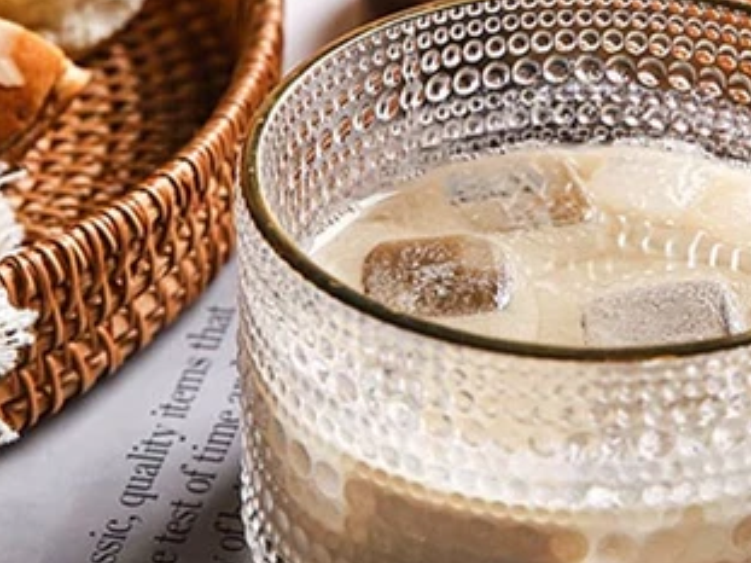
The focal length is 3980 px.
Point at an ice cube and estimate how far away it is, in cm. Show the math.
Position in the image: (438, 276)
Endpoints: (363, 274), (510, 279)
Span in the image = sqrt((510 - 363)^2 + (279 - 274)^2) = 147 px
Real span: about 2.2 cm
Depth = focal length * real span / span in the image = 3980 * 2.2 / 147 = 59.6 cm
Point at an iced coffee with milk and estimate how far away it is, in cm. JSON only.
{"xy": [600, 535], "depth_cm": 55.7}
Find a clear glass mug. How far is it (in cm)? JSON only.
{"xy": [624, 443], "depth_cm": 55.3}
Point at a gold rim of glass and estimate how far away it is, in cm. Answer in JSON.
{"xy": [592, 353], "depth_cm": 54.5}
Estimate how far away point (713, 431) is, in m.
0.553
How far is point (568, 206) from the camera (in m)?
0.621
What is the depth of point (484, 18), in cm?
64.2
